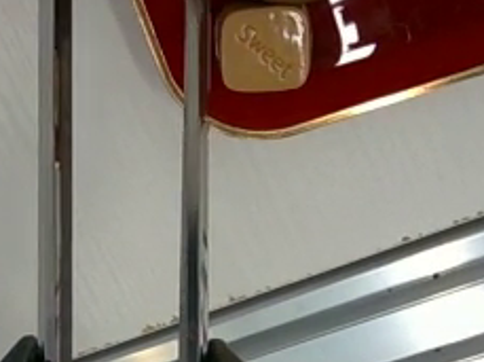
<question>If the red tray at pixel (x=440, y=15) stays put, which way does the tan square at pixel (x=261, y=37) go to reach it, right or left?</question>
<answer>right</answer>
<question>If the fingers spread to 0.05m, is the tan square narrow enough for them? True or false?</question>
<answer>true</answer>
